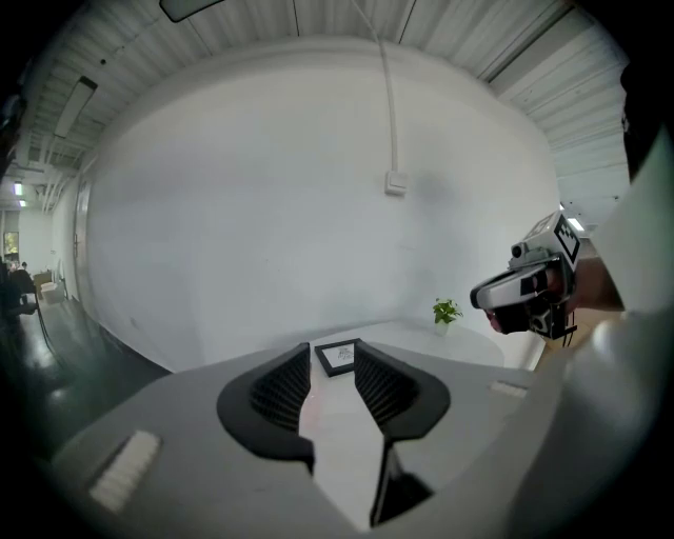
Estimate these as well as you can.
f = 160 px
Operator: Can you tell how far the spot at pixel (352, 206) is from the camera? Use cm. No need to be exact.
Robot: 64 centimeters
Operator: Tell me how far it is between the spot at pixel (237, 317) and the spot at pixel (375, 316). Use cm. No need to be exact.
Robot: 66 centimeters
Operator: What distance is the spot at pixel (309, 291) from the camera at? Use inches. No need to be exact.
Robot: 27 inches
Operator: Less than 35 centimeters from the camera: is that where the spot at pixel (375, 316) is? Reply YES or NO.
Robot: NO
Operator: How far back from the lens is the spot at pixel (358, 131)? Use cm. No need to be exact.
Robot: 60 centimeters
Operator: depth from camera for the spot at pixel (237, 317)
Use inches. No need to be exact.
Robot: 27 inches
